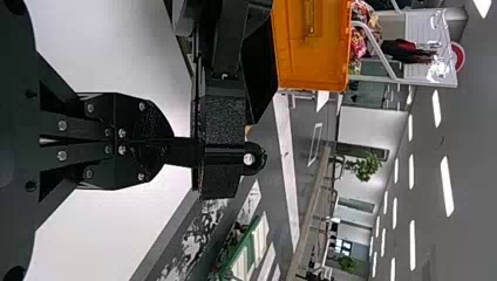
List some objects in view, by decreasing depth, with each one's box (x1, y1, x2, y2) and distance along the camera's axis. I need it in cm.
1. green potted plant: [338, 255, 356, 274], 1124.8 cm
2. ceiling light: [409, 220, 416, 270], 654.6 cm
3. ceiling light: [433, 90, 442, 128], 602.0 cm
4. ceiling light: [441, 156, 455, 217], 446.8 cm
5. orange plastic bin: [272, 0, 352, 91], 62.4 cm

